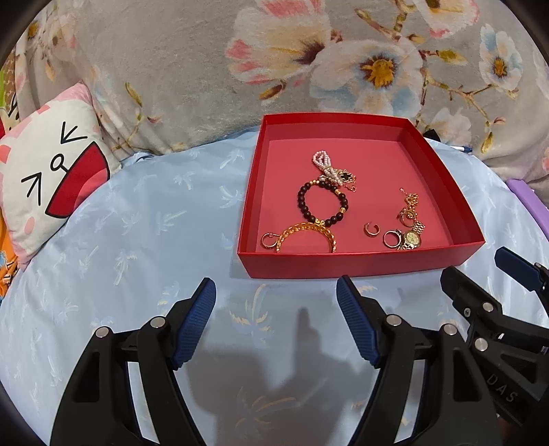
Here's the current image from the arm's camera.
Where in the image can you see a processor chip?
No processor chip in view, so I can't say.
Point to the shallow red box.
(357, 264)
